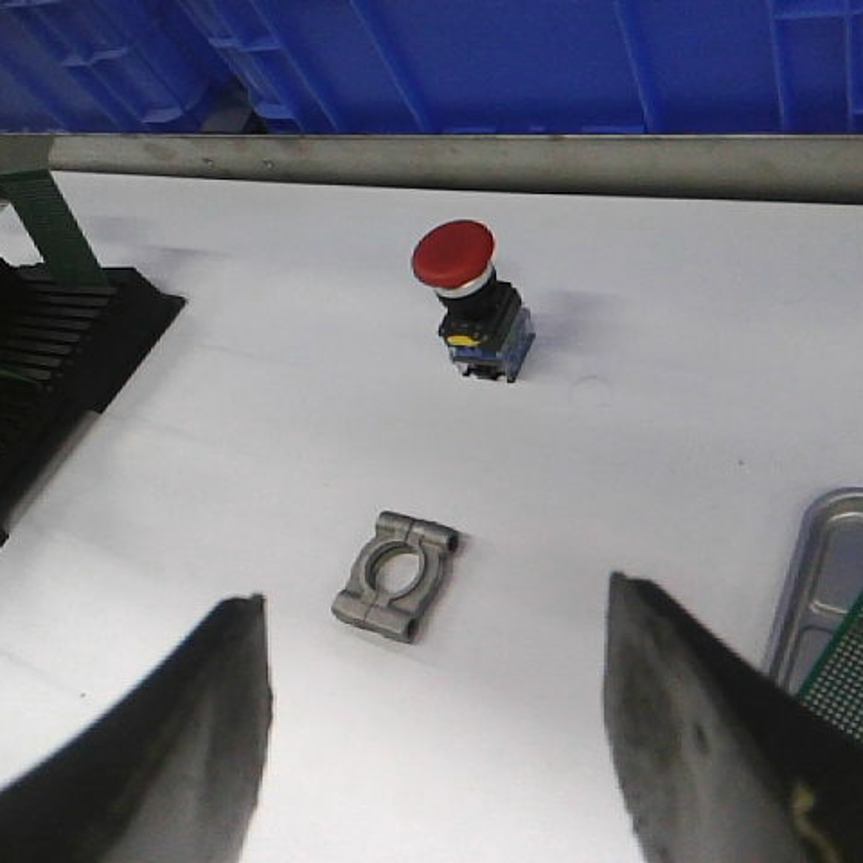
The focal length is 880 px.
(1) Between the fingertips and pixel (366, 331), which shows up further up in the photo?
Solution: Pixel (366, 331).
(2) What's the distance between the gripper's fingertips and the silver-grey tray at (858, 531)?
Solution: Roughly 10.4 in.
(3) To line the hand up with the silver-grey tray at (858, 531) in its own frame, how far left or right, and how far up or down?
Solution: Right 6.2 in, down 3.4 in.
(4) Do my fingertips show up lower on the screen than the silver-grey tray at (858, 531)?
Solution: Yes.
